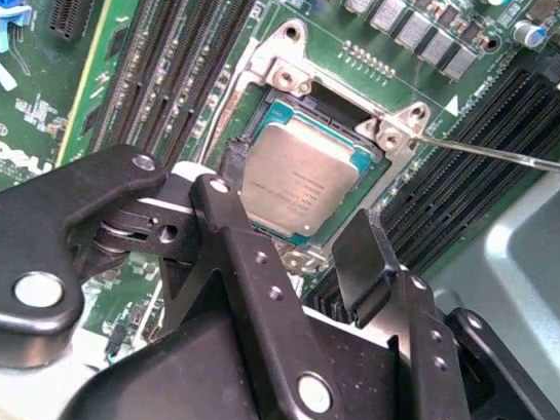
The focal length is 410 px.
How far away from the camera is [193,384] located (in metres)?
0.06

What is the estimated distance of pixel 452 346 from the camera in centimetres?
9.5

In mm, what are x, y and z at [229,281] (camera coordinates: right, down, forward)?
(-10, 14, 79)

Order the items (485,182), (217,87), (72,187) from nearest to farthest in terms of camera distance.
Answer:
(72,187) < (217,87) < (485,182)

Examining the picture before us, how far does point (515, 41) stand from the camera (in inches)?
5.58

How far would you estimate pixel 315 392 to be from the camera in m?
0.06

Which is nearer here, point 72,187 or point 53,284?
point 53,284

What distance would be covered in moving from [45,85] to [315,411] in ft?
0.49

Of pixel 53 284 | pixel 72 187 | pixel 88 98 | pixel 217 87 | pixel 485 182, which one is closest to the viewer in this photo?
pixel 53 284

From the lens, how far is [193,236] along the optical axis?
4.13 inches

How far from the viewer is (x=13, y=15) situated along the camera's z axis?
127 millimetres

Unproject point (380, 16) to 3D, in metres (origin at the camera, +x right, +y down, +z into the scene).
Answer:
(0.032, -0.062, 0.131)

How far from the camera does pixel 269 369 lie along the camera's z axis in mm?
62

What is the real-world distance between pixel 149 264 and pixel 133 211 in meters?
0.11

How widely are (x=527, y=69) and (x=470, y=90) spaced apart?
0.02 m

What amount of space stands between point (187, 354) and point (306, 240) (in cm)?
12.2

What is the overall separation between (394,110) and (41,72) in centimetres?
13.1

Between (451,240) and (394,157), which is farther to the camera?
(451,240)

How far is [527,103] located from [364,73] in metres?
0.06

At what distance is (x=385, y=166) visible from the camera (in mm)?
169

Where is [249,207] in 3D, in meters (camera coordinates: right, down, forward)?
(-0.013, -0.001, 0.170)

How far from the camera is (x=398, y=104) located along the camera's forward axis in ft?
0.51
